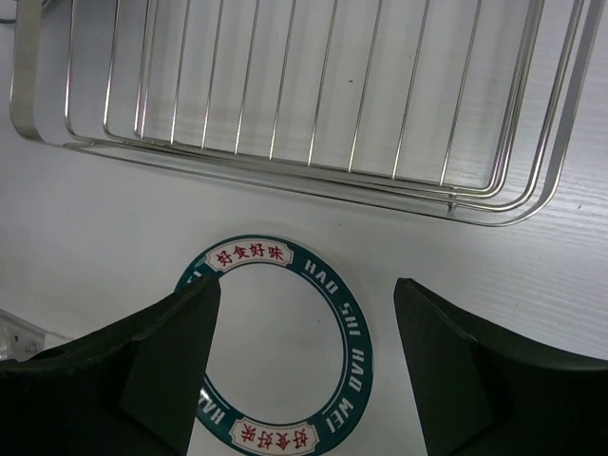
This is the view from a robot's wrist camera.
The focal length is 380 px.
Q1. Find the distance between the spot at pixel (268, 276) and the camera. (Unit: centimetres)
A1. Approx. 29.5 cm

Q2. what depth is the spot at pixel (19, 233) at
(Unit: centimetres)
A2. Approx. 40.8 cm

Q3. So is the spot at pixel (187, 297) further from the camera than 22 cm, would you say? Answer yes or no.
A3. No

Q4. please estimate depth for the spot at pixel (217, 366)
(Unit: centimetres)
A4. Approx. 31.7 cm

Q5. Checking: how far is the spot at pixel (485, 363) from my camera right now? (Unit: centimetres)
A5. Approx. 7.4 cm

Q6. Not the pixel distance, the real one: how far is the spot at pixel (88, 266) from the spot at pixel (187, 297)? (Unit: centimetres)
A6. Approx. 31.7 cm

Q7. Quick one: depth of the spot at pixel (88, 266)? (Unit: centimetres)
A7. Approx. 37.3 cm

